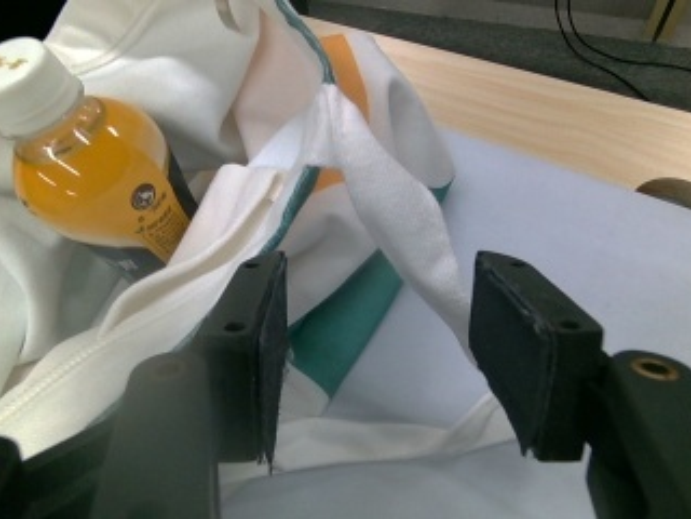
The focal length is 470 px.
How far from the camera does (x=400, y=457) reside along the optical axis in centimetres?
22.3

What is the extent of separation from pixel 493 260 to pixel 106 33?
205 mm

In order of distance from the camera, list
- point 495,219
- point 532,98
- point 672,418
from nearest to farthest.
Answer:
1. point 672,418
2. point 495,219
3. point 532,98

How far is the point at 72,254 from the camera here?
241 millimetres

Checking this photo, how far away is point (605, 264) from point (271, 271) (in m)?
0.225

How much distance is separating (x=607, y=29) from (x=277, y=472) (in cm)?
149.6

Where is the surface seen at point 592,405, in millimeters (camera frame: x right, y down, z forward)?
(38, 22, 72)

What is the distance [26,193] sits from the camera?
0.169 m

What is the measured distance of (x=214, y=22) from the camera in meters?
0.201

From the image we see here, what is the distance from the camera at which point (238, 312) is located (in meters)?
0.080

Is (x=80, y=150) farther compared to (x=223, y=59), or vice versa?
(x=223, y=59)

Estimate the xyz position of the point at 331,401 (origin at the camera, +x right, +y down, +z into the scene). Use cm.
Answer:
(-0.7, 7.3, 24.0)

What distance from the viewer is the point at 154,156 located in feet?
0.597

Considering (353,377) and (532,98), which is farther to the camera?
(532,98)

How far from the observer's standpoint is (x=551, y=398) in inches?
2.93

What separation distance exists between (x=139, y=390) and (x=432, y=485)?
18.7 centimetres

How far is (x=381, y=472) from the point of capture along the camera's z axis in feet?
0.727

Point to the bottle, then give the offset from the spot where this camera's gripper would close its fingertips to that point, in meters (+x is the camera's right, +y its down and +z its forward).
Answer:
(85,171), offset (-0.101, -0.040, 0.054)
